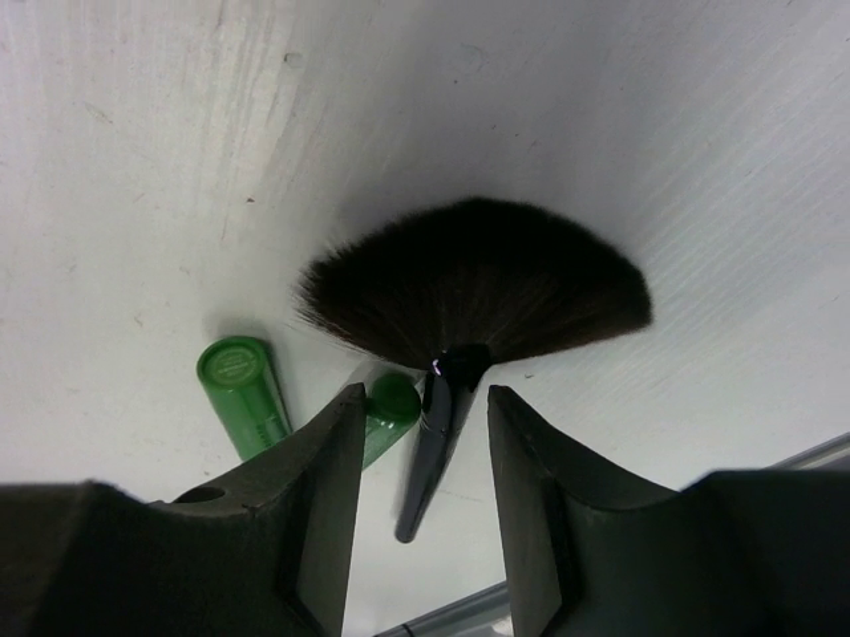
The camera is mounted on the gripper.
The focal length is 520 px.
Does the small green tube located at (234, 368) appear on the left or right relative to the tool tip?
left
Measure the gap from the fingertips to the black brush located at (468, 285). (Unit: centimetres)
4.2
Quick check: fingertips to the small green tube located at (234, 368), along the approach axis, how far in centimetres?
0.6
